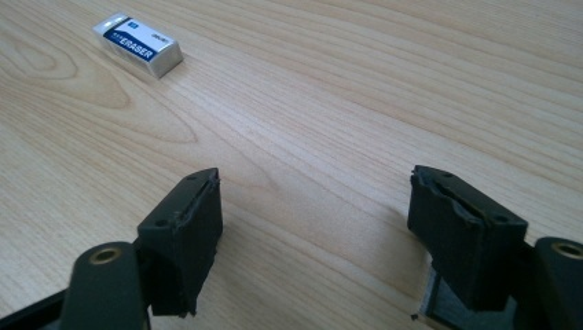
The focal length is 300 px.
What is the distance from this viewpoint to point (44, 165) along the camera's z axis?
0.12 metres

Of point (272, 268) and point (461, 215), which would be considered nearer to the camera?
point (461, 215)

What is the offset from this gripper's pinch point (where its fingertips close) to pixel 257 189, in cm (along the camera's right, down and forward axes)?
(-2.2, 0.3, 0.3)

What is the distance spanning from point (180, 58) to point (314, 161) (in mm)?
88

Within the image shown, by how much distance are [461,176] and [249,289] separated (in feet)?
0.30

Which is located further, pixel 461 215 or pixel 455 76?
pixel 455 76

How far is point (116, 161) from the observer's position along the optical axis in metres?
0.12

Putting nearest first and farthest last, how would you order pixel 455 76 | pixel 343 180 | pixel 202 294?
pixel 202 294
pixel 343 180
pixel 455 76

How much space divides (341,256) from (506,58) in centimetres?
13.6

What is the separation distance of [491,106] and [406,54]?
0.05 meters

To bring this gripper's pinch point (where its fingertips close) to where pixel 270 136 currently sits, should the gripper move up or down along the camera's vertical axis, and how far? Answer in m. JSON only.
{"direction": "up", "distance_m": 0.018}

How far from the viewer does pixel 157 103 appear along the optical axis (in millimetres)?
137

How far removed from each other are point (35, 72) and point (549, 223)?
0.23 m

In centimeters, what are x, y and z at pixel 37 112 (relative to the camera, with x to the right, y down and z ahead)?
(-11.4, -2.4, 13.4)

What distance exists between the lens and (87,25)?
165 mm

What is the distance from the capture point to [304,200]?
0.371 feet

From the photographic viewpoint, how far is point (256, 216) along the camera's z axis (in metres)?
0.11

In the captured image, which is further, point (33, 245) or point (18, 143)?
point (18, 143)

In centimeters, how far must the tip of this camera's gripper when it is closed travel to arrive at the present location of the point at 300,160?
1.4

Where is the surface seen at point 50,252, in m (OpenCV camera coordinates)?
(-0.084, 0.030, 0.103)

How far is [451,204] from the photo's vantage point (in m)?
0.07

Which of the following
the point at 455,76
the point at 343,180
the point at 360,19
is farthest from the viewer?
the point at 360,19

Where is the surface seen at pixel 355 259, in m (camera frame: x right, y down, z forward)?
(0.022, 0.032, 0.102)

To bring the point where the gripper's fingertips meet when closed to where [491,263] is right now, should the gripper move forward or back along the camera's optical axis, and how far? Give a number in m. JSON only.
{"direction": "back", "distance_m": 0.050}

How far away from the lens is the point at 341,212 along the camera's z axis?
4.36 inches

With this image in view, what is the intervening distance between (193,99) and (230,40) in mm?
44

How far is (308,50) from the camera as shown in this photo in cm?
15.5
